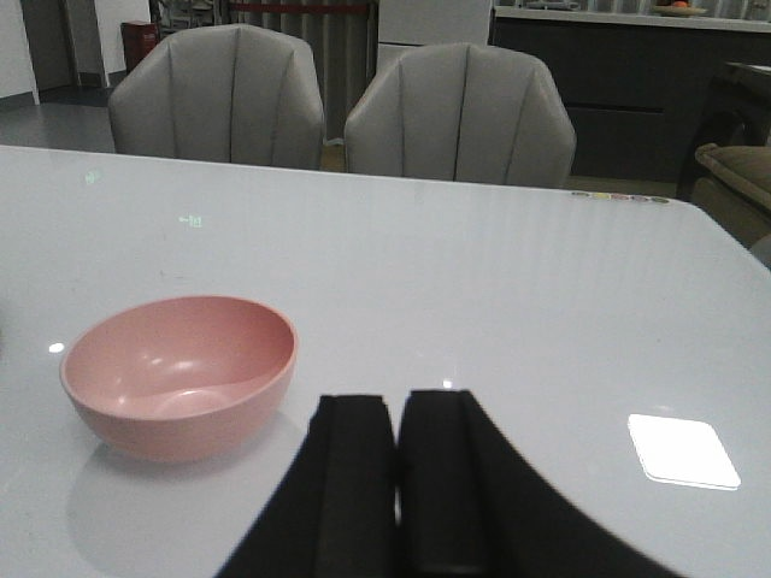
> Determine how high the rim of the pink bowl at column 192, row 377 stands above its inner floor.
5.0 centimetres
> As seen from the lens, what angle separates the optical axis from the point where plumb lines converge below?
63°
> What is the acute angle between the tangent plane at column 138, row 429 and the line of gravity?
9°
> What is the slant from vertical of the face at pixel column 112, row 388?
31°
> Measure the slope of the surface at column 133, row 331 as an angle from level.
60°
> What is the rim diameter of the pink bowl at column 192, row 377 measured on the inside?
13.0 centimetres
